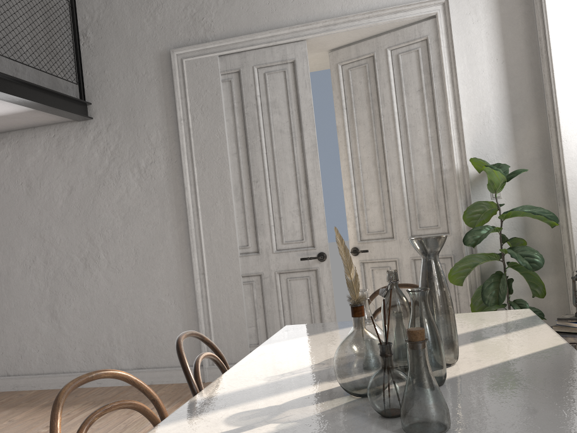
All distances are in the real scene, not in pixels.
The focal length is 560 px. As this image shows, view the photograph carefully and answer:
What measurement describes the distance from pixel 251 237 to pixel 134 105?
1.61 m

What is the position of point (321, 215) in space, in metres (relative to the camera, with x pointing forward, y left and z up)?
(4.70, -0.27, 0.01)

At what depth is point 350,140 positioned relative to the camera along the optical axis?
500cm

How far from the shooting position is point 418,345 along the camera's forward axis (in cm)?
115

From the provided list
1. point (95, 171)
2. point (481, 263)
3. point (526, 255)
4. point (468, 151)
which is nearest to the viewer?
point (526, 255)

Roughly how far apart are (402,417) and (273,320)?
3682mm

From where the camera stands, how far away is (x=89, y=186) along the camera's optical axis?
5.19 metres

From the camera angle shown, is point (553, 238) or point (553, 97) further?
point (553, 238)

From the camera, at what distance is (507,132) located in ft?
14.2

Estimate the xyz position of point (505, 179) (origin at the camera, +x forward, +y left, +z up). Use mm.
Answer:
(3902, -1518, 256)

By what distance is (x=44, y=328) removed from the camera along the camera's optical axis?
5.31 metres

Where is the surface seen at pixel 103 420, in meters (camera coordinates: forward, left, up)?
(4.11, 1.35, -1.49)

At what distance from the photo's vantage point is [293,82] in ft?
15.7

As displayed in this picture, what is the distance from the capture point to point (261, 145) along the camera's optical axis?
4.82 metres

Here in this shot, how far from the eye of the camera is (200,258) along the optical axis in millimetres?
4926

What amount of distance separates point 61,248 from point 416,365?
475cm

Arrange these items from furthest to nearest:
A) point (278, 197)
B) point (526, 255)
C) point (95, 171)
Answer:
1. point (95, 171)
2. point (278, 197)
3. point (526, 255)

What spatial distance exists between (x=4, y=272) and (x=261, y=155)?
9.08 feet

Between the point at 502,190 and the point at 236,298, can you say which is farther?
the point at 236,298

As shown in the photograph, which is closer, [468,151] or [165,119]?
[468,151]

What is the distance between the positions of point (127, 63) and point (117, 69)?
0.11 meters

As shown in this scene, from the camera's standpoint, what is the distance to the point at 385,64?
4749 millimetres

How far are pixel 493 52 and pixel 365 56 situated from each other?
3.50 ft
